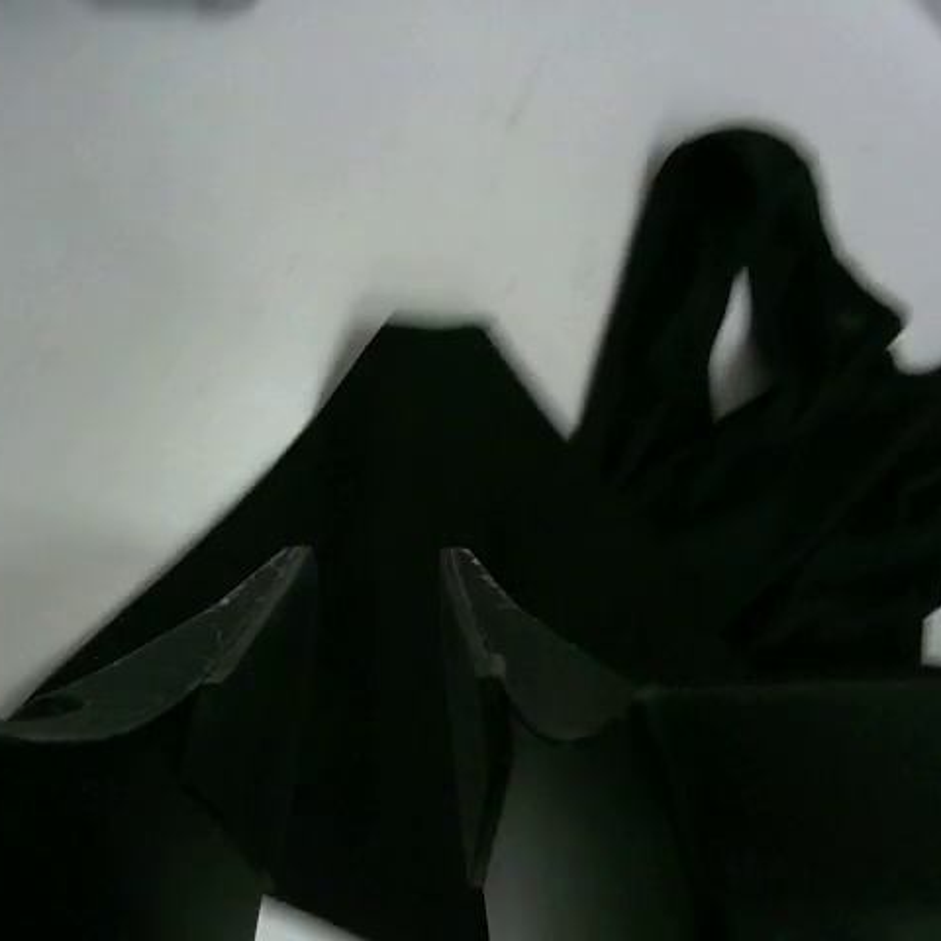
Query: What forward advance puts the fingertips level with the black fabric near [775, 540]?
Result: Around 0.101 m forward.
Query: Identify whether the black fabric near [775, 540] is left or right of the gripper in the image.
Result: Confirmed: right.
